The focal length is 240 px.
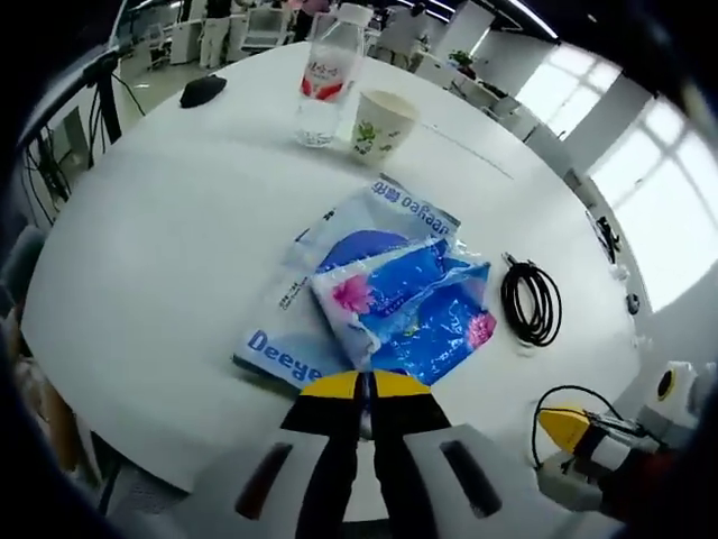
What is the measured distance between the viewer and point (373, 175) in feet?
0.857

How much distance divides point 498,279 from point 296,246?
232 millimetres

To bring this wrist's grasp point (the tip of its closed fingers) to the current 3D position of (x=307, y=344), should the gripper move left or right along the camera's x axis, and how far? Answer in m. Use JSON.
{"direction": "left", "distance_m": 0.035}

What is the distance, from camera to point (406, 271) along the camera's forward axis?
176 mm

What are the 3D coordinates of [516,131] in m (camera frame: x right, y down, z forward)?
(2.121, -1.897, 2.425)

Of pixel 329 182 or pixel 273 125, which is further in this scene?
pixel 273 125

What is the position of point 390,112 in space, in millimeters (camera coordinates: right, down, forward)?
(25, -151, 196)

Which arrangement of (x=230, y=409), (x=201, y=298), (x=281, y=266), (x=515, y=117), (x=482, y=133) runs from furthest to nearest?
(x=515, y=117)
(x=482, y=133)
(x=281, y=266)
(x=201, y=298)
(x=230, y=409)

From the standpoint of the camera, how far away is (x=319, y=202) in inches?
8.47

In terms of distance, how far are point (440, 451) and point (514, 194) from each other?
0.508m

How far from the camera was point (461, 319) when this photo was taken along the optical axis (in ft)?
0.583

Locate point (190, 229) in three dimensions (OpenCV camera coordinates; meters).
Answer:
(-0.148, -0.031, 0.158)

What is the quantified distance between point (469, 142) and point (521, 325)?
1.430 feet

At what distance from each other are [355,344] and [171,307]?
5.39 inches

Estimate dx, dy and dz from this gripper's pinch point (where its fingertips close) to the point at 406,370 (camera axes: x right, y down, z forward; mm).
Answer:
(30, 19, 24)

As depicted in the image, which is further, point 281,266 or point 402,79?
point 402,79

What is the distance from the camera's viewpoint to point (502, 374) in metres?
0.196

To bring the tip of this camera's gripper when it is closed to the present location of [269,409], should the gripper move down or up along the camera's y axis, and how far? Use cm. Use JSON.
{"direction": "down", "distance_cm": 4.2}

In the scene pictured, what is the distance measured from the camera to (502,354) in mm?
208

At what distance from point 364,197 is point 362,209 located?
0.049 feet

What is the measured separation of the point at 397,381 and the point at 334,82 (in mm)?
246

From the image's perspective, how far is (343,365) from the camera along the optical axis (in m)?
0.147

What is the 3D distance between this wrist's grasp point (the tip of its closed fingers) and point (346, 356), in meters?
0.029

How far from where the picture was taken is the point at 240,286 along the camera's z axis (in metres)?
0.155

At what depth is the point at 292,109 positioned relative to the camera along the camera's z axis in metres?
0.285

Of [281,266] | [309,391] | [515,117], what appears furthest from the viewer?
[515,117]

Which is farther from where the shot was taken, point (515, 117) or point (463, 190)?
point (515, 117)
